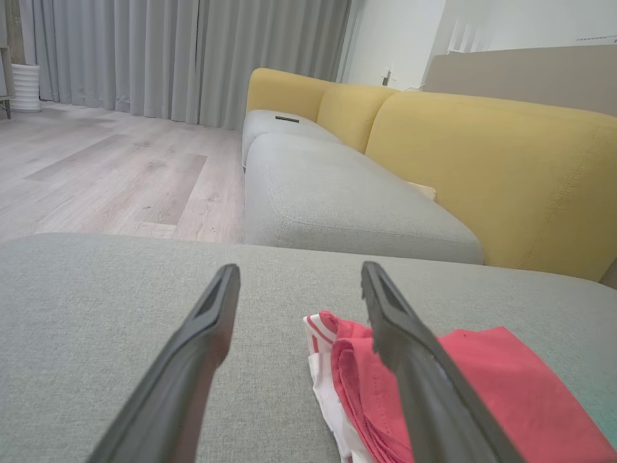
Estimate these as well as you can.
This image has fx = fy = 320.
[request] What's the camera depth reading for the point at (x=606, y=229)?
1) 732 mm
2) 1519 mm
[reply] 1) 732 mm
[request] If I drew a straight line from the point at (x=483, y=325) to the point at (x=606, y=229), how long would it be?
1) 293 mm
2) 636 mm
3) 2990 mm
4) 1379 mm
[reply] 2) 636 mm
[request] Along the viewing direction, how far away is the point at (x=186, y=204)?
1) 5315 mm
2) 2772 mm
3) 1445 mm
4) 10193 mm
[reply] 3) 1445 mm
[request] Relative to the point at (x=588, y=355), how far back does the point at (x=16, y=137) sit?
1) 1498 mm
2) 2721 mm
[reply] 1) 1498 mm
